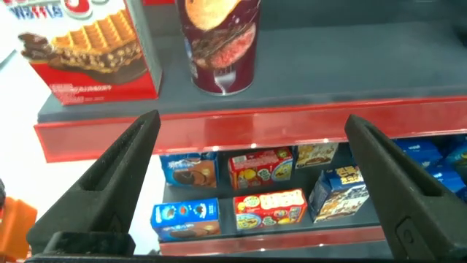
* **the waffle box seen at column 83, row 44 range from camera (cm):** 18
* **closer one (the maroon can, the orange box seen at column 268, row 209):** maroon can
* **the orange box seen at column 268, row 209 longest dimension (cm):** 14
